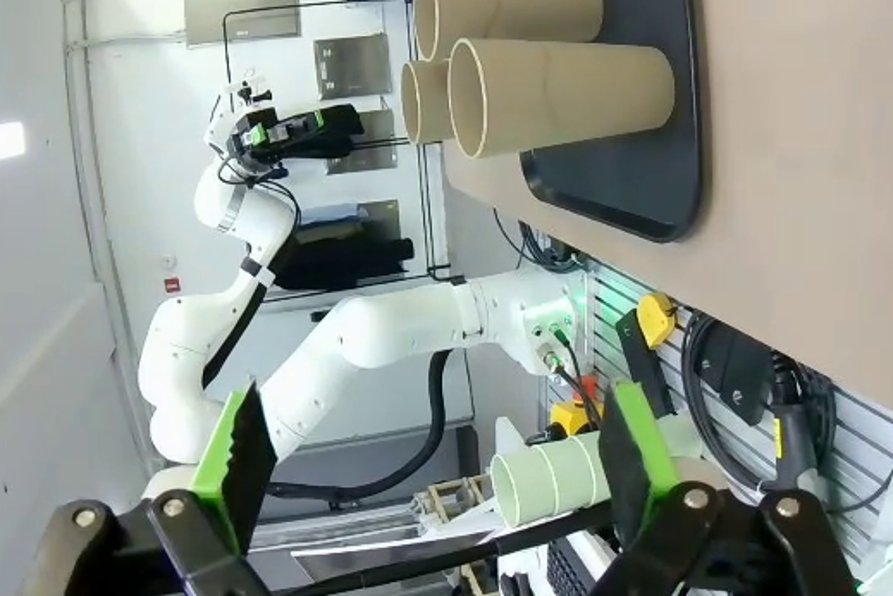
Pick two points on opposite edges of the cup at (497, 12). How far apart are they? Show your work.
Actual size ≈ 16.9 cm
Edges: (415, 12), (603, 12)
Apparent size = 603 - 415 = 188 px
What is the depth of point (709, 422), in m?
0.654
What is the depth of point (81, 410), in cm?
318.0
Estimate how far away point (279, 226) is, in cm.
103.6
